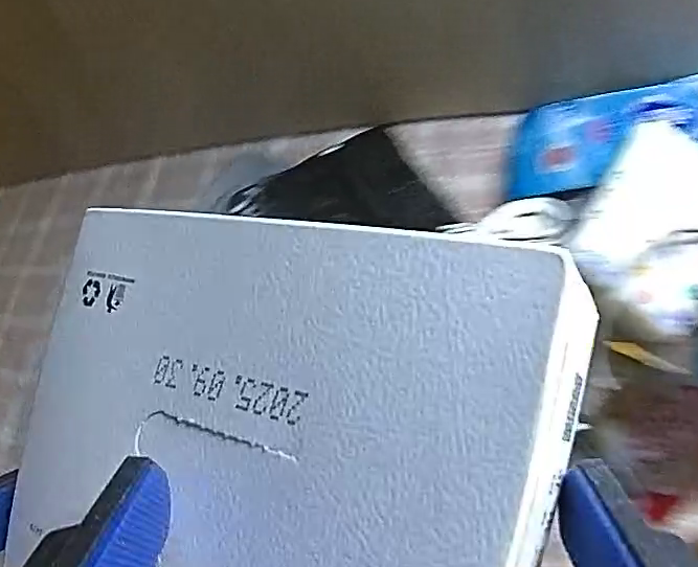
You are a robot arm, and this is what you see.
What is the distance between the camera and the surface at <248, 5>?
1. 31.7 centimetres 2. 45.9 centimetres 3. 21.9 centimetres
1
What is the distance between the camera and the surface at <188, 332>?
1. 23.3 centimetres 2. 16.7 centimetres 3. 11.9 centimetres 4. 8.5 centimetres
3
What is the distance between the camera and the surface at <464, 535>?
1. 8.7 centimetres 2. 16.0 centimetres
1
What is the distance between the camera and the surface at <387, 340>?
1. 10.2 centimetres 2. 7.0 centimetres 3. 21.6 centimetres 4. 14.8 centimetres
1
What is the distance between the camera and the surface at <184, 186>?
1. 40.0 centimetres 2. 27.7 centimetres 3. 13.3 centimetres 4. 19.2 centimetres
1
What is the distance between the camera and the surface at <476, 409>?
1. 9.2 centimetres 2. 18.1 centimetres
1
